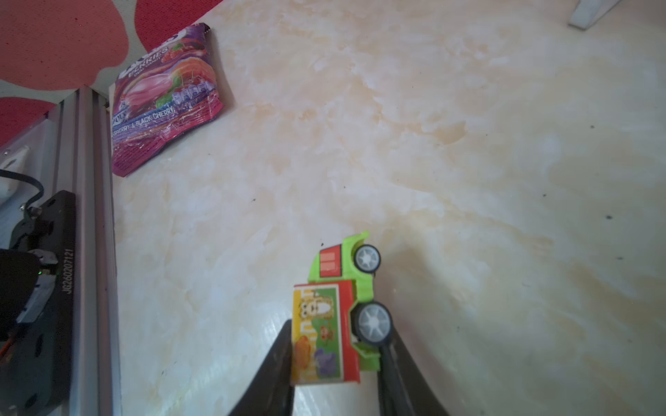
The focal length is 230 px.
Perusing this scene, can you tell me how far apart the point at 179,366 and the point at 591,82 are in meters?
0.31

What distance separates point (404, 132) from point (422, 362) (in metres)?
0.13

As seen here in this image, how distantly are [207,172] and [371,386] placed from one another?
7.73 inches

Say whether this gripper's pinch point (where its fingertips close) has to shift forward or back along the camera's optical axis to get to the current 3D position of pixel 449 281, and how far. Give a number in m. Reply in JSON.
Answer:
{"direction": "forward", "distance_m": 0.029}

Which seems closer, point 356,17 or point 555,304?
point 555,304

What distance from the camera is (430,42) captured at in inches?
7.58

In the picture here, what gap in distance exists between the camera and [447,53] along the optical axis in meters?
0.18

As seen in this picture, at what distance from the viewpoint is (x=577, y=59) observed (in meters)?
0.15

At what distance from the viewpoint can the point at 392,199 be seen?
5.92 inches

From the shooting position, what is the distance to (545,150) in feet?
0.44

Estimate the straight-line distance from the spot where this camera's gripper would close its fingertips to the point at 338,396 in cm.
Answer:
4.9

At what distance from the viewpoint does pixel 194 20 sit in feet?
1.26

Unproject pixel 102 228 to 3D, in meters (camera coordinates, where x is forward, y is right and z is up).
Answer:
(0.228, -0.227, -0.026)

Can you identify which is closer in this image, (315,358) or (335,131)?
(315,358)

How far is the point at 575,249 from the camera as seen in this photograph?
0.11 meters

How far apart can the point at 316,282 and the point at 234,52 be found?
0.935 feet

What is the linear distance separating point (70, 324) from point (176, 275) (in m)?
0.10

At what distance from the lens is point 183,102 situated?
0.22 metres

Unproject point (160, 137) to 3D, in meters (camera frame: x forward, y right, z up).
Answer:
(0.228, -0.171, 0.058)

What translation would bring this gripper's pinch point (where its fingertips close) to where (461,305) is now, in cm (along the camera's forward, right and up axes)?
(2.3, 6.4, 0.1)

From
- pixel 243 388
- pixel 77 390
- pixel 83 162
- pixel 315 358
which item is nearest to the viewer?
pixel 315 358

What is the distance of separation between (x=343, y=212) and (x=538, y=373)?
0.387 ft

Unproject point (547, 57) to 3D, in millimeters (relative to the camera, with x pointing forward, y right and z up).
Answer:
(157, 145, 90)

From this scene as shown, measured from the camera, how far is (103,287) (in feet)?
0.64

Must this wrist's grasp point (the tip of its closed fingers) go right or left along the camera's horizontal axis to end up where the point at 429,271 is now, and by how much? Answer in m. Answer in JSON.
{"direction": "right", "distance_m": 0.052}

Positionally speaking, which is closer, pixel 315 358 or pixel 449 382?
pixel 315 358

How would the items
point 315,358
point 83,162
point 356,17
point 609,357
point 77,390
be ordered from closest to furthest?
point 315,358
point 609,357
point 77,390
point 356,17
point 83,162
